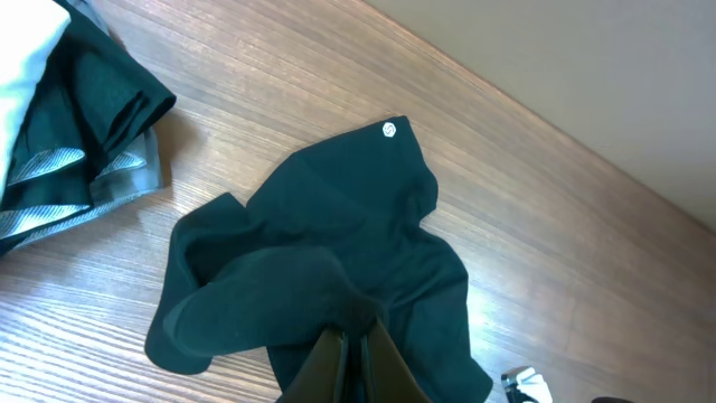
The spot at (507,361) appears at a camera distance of 54.9 cm.
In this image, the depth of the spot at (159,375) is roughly 36.6 cm.
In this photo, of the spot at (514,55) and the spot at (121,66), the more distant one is the spot at (514,55).
